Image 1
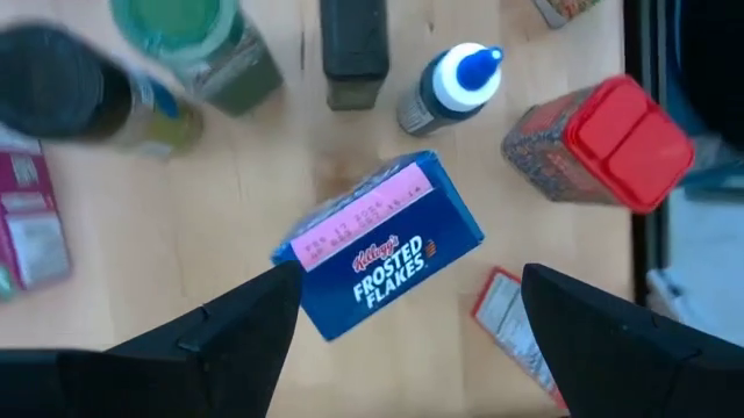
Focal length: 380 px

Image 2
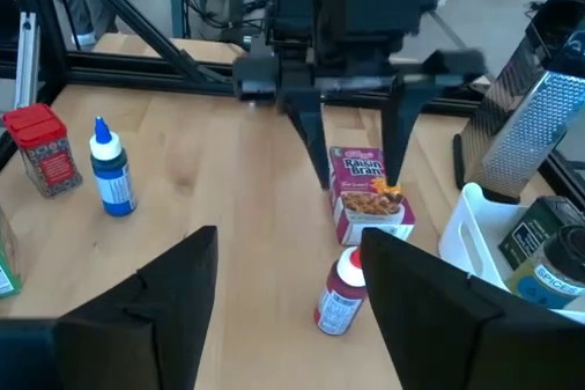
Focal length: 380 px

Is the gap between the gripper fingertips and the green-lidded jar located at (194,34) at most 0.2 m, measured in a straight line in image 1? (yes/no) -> yes
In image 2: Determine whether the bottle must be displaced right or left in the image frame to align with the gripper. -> right
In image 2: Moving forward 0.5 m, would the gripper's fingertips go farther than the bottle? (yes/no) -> yes
